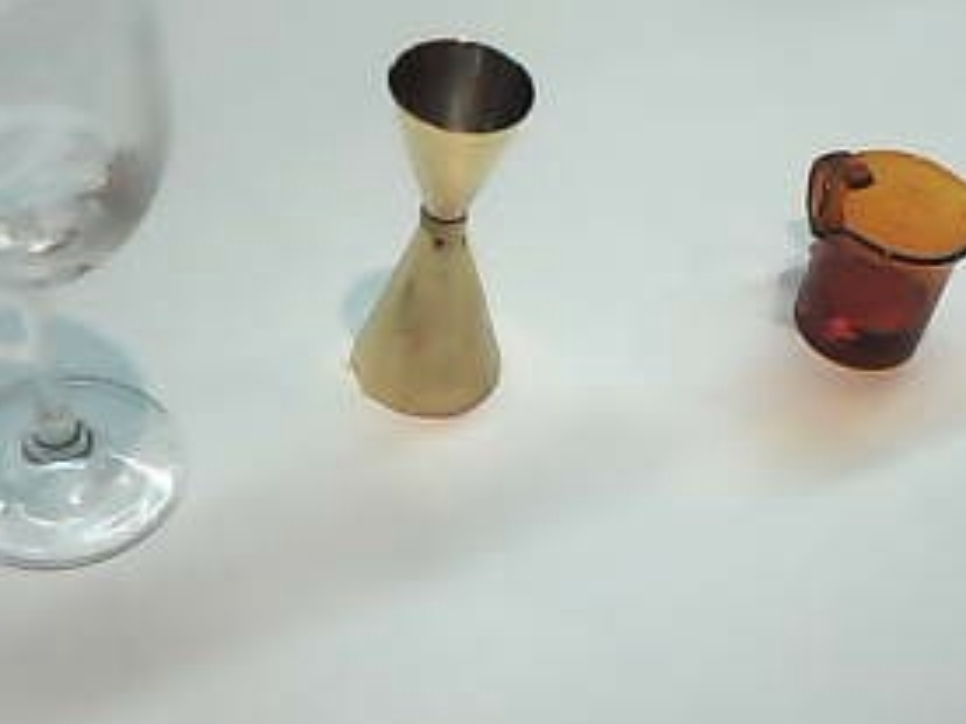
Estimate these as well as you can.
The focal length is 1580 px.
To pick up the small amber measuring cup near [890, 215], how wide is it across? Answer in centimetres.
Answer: 5.1
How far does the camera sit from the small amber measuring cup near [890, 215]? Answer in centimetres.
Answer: 57.6
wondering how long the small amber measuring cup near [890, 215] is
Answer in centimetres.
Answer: 8.0
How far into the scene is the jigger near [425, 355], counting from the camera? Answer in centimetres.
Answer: 53.3
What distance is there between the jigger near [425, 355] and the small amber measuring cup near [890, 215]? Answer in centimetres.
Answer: 17.6
